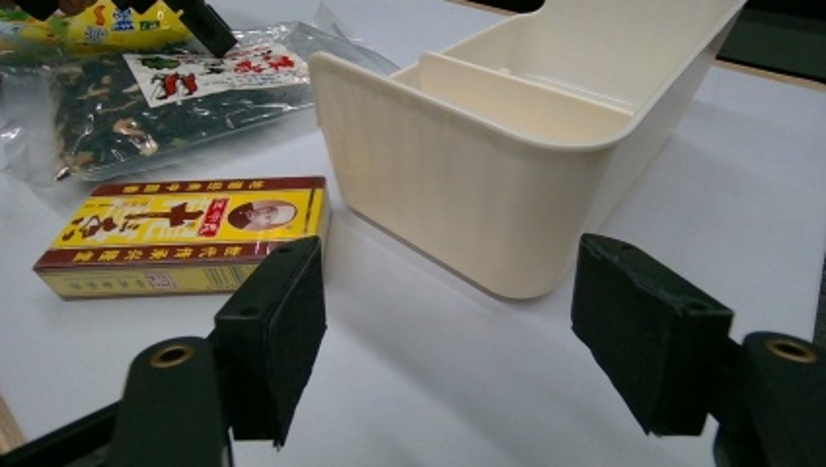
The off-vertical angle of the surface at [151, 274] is 1°.
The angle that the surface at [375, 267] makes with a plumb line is 90°.
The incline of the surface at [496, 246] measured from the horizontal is 83°.
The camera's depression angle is 45°.
